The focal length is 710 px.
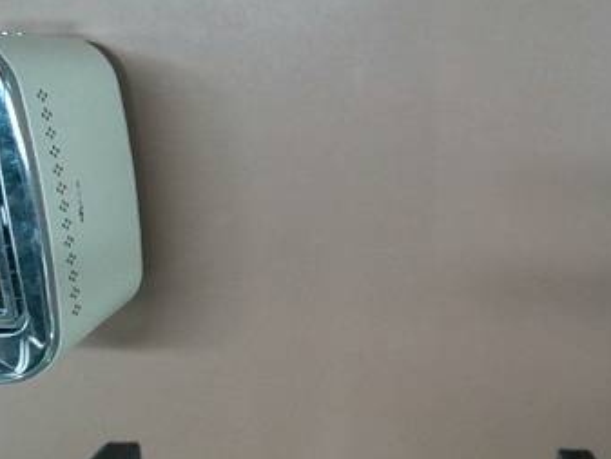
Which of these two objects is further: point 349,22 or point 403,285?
point 403,285

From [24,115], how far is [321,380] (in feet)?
1.18

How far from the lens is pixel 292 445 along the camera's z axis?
2.332ft

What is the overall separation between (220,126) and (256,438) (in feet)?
1.02

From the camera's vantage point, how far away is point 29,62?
0.52m

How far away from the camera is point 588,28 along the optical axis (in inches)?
22.50

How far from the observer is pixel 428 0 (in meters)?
0.59

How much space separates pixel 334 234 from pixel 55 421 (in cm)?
35.1

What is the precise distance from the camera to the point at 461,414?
0.67 metres

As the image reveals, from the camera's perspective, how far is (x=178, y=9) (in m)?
0.63

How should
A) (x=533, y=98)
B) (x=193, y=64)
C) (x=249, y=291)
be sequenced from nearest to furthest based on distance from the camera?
(x=533, y=98) < (x=193, y=64) < (x=249, y=291)

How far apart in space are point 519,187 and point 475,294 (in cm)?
10.8

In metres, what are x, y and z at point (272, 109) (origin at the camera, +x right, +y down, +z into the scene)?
(-0.028, -0.107, 0.636)

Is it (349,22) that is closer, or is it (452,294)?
(349,22)

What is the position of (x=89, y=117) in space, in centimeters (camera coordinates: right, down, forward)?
(-16.9, -8.9, 57.9)

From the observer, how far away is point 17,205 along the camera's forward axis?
504mm

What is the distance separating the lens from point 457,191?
2.046 feet

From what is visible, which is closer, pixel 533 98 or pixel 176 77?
pixel 533 98

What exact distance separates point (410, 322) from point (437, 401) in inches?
3.39

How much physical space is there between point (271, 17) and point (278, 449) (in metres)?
0.42

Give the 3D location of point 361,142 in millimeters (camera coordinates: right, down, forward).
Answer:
(51, -78, 629)

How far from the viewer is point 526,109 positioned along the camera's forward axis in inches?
23.47

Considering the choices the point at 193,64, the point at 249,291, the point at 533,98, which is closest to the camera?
the point at 533,98
